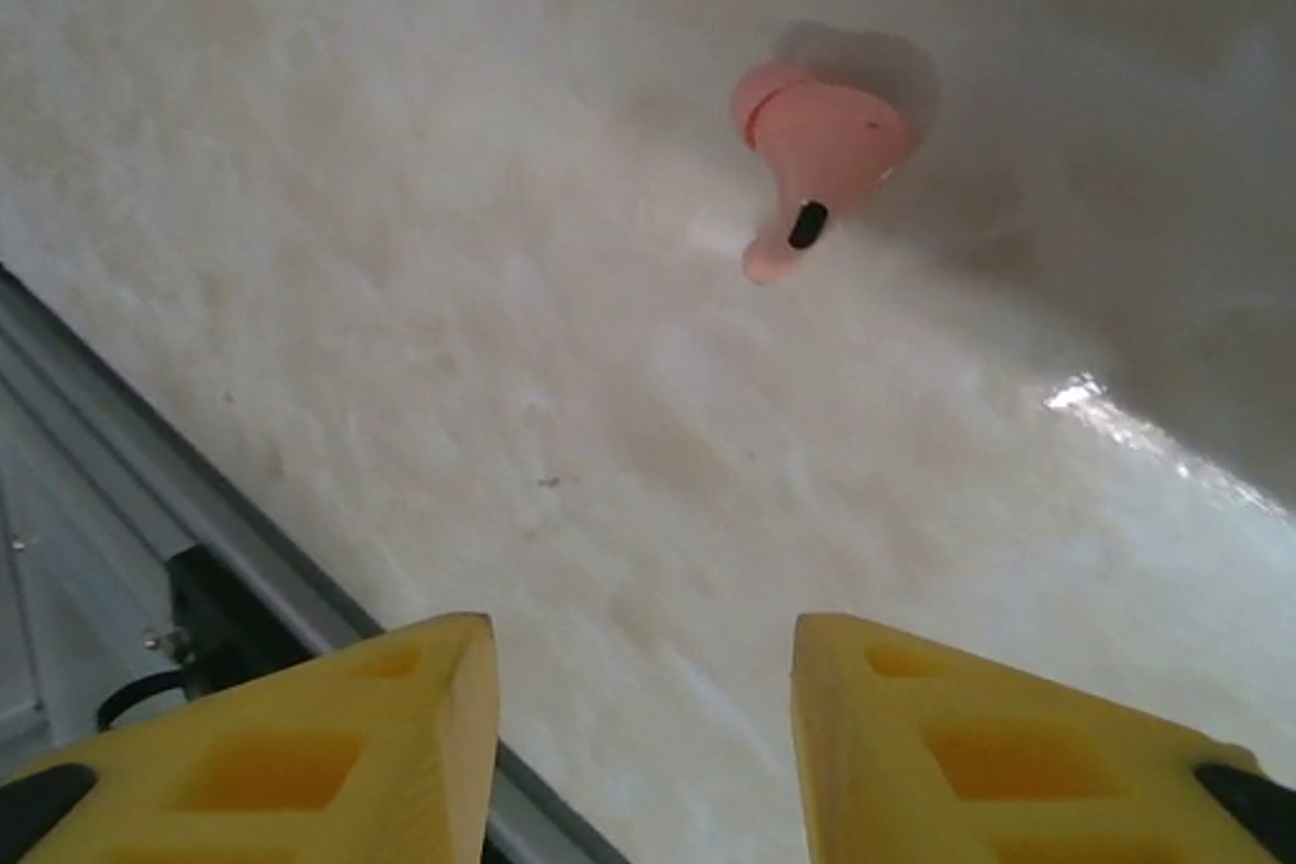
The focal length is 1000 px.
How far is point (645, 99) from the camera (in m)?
0.148
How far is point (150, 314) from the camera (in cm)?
29.8
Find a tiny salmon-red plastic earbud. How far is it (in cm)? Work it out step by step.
Pixel: (827, 137)
Endpoints: (734, 100), (841, 213)
Apparent span = √((841 - 734)² + (213 - 100)²) = 156 px
Real span ≈ 2.0 cm
Depth = focal length × real span / apparent span = 1000 × 2.0 / 156 = 12.8 cm
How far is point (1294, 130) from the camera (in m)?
0.095
